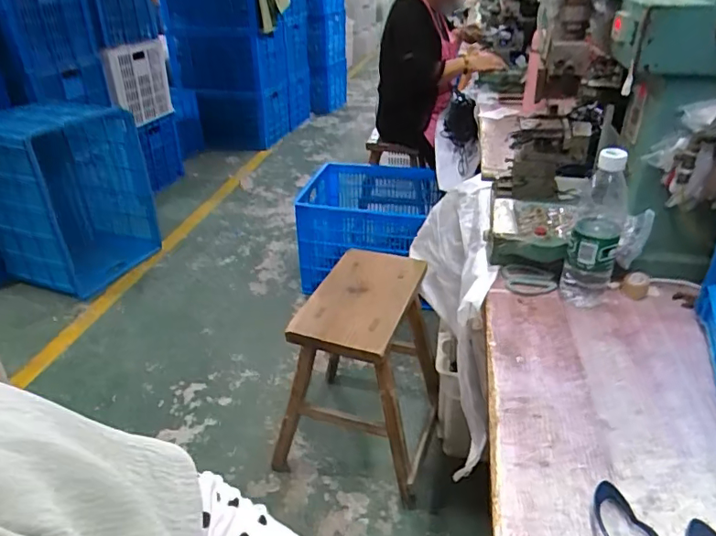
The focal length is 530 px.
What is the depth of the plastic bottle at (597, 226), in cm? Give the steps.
Endpoints: (620, 148), (577, 306)
Physical span: about 23.1 cm
Span in the image = sqrt((620 - 577)^2 + (306 - 148)^2) = 164 px
Depth = focal length * physical span / span in the image = 530 * 23.1 / 164 = 74.7 cm
